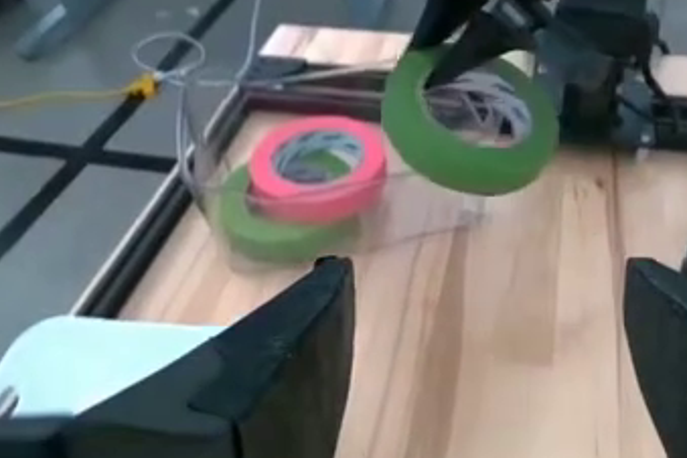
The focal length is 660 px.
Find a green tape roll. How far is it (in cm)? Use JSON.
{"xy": [481, 171], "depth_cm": 40.4}
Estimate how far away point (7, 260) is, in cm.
168.0
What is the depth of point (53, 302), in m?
1.572
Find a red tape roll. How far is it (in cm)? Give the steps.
Pixel: (292, 201)
Edges: (250, 169), (386, 169)
Span in the image = 386 - 250 = 136 px
Real span ≈ 11.7 cm
Depth = focal length · real span / span in the image = 660 · 11.7 / 136 = 56.8 cm
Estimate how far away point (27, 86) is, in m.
2.295
